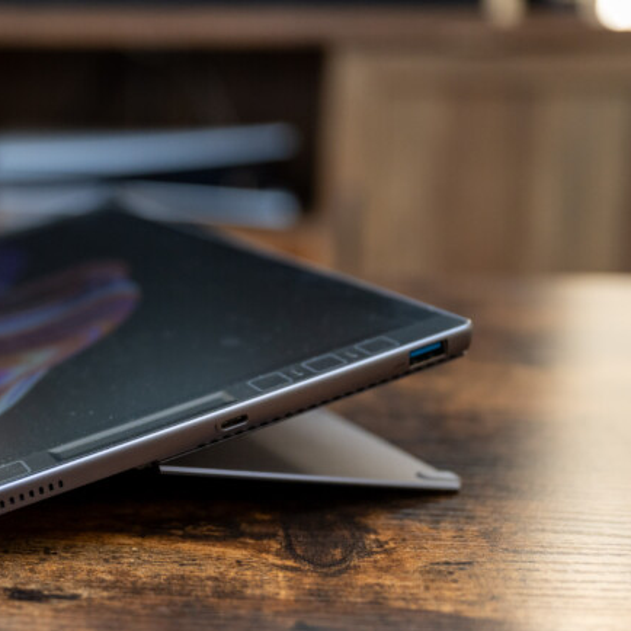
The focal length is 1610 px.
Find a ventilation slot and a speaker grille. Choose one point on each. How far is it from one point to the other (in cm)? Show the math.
Ventilation slot: at (322, 403), depth ≈ 47.6 cm
Speaker grille: at (22, 497), depth ≈ 45.2 cm
Difference across the image ≈ 9.1 cm
Depth difference = 47.6 - 45.2 = 2.4 cm
Straight-line distance = sqrt(difference across the image^2 + depth difference^2) = sqrt(9.1^2 + 2.4^2) = 9.4 cm
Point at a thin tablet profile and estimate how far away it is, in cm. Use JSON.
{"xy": [32, 371], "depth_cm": 51.2}
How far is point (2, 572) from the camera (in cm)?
45.3
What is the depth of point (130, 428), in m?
0.46
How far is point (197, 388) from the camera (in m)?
0.48
